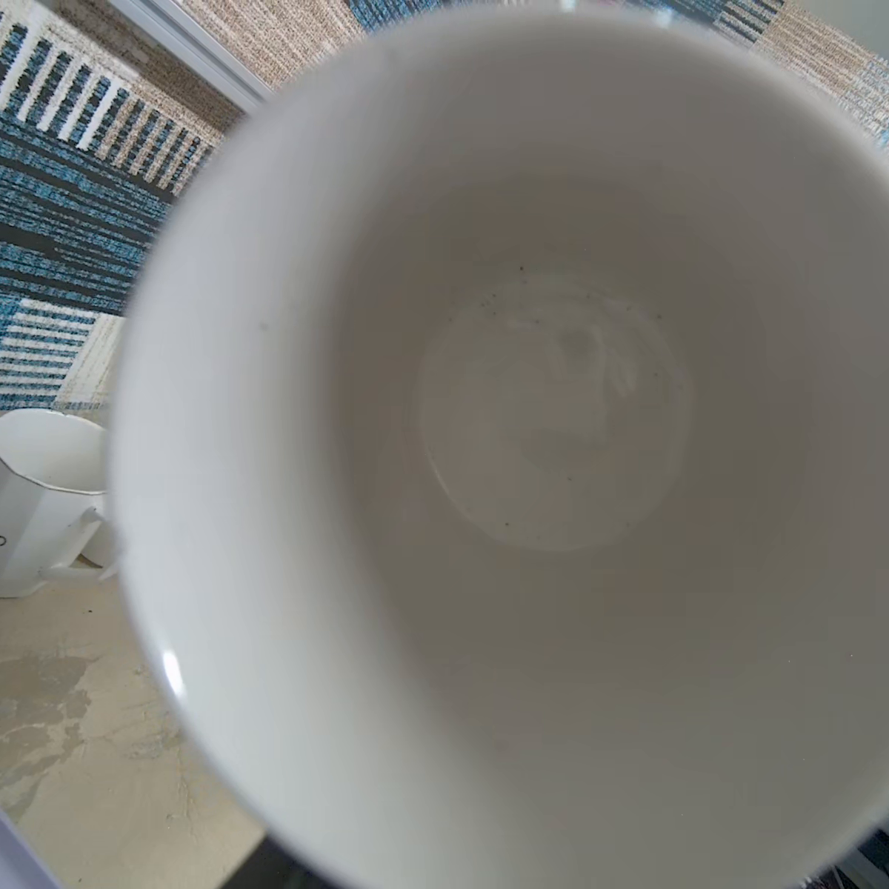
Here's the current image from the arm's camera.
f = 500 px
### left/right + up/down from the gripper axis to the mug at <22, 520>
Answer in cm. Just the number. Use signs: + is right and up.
[-31.7, -10.8]

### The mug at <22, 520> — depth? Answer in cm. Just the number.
32.4

